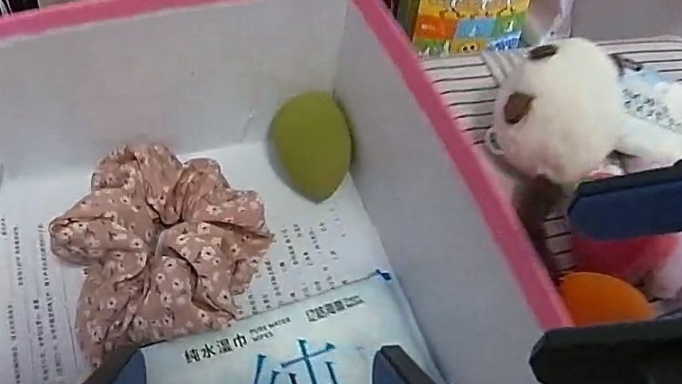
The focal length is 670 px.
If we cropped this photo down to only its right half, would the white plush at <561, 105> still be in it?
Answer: yes
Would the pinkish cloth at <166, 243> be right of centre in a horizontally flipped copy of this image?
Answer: yes
